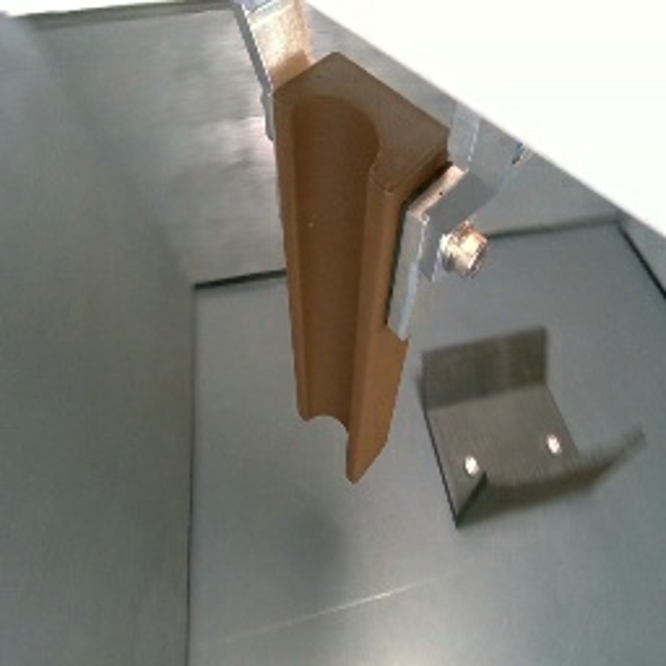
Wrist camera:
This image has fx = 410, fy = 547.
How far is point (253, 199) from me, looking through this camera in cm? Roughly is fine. 42 cm
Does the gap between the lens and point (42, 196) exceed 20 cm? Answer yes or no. yes
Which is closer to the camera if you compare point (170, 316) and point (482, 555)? point (482, 555)
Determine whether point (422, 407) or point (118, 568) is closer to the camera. point (118, 568)
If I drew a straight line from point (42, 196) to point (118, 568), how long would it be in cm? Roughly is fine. 22 cm
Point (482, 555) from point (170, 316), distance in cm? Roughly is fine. 31 cm
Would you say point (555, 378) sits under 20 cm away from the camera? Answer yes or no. no
